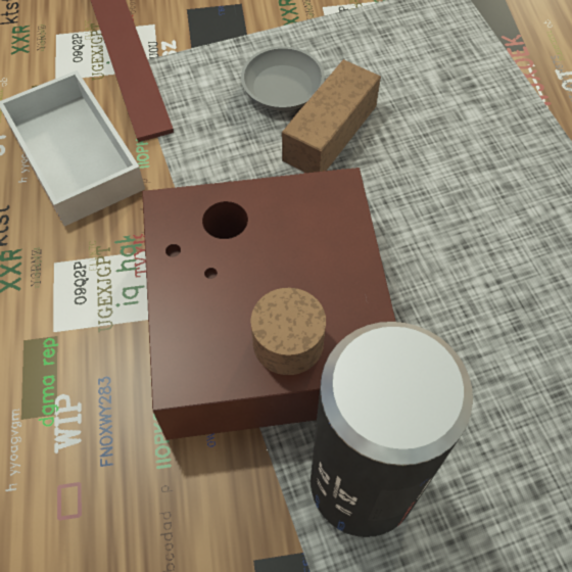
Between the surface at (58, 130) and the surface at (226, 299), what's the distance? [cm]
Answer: 20 cm
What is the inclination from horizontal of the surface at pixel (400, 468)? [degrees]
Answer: 88 degrees
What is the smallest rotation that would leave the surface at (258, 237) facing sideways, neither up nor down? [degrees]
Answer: 90 degrees
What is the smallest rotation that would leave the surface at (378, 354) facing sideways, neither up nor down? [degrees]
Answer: 90 degrees
